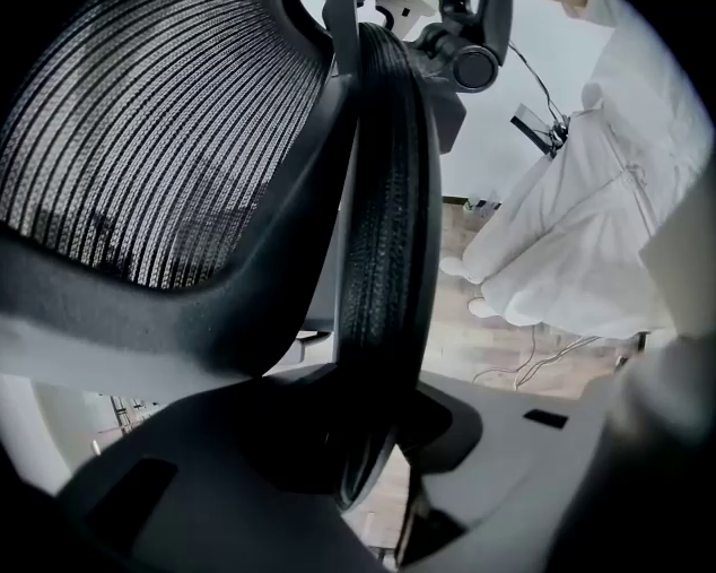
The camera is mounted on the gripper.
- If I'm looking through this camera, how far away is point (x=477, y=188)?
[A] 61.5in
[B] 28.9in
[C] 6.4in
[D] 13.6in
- B
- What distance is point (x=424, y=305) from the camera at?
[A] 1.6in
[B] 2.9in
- B
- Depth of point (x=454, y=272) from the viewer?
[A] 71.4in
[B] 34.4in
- B
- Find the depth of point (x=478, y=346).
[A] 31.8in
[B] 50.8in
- A
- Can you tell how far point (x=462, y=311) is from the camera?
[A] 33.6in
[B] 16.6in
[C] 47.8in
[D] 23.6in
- A
